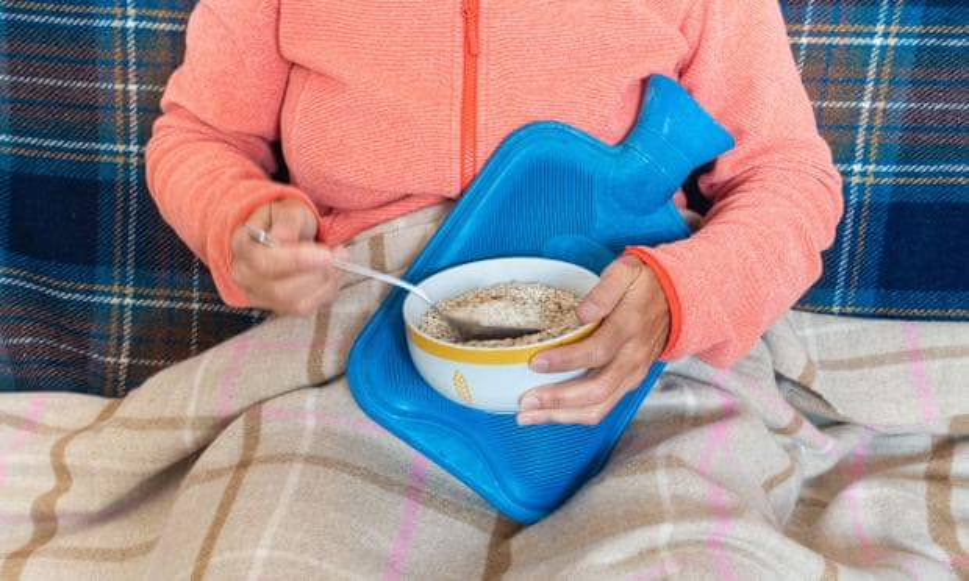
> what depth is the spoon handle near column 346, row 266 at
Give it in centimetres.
98.5 centimetres
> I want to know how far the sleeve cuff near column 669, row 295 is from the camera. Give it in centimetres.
103.5 centimetres
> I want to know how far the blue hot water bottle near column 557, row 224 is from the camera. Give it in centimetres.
113.3 centimetres
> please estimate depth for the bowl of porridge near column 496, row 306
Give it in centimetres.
102.7 centimetres
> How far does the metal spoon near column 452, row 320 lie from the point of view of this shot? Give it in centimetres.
102.5 centimetres
